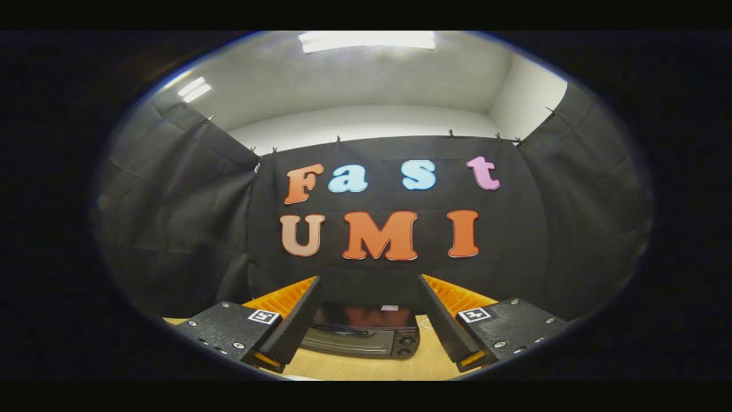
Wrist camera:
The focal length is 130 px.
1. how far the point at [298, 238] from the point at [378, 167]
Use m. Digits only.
0.663
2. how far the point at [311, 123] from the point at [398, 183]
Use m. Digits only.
1.077
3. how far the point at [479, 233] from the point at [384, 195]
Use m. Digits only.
0.611
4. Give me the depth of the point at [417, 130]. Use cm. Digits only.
111.4
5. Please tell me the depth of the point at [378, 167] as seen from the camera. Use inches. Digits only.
30.8
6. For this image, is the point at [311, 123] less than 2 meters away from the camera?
Yes.
